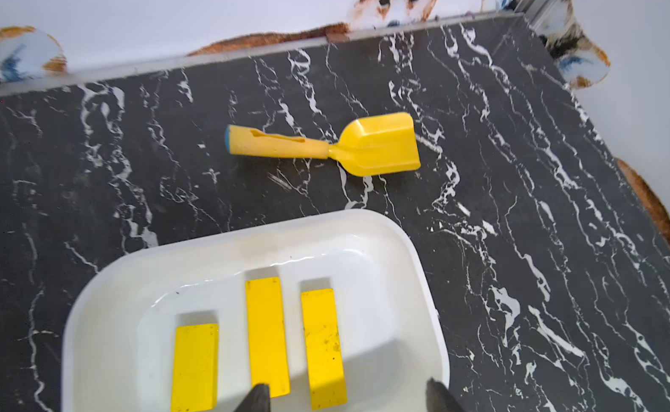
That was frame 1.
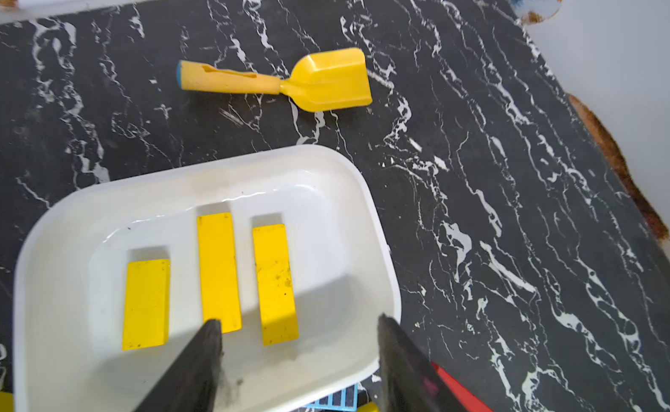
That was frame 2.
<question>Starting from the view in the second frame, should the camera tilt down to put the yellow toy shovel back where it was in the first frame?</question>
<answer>no</answer>
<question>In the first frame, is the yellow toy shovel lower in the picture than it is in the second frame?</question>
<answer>yes</answer>
